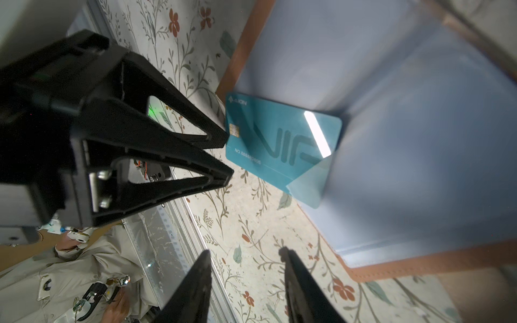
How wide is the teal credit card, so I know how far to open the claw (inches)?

2.2 in

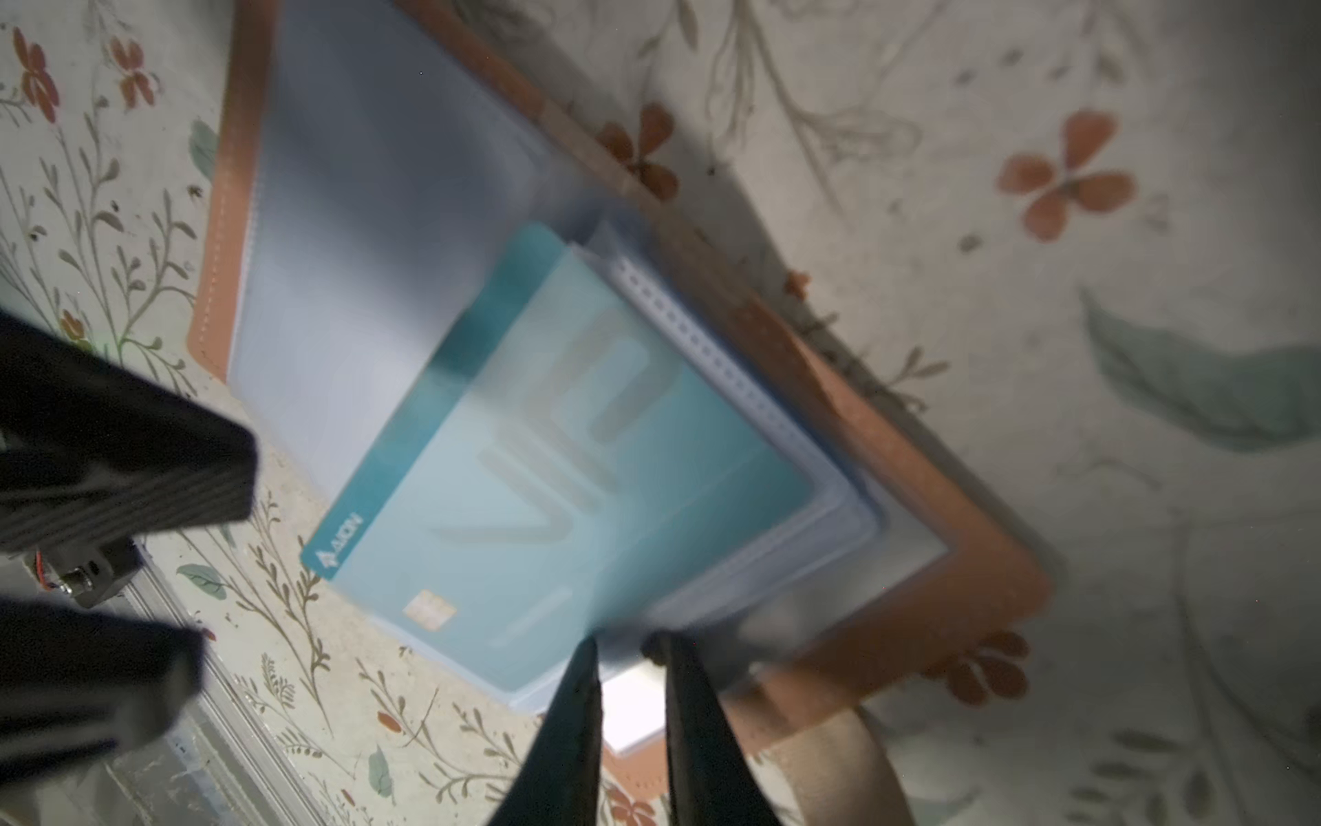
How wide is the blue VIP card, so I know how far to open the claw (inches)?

2.1 in

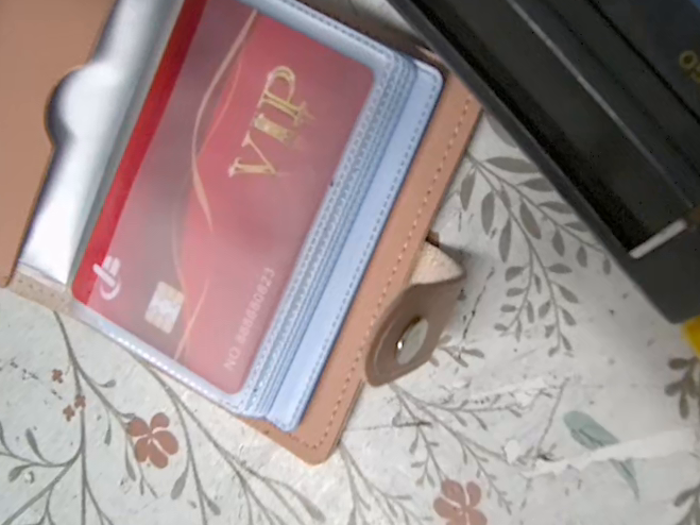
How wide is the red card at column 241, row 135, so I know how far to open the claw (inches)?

2.1 in

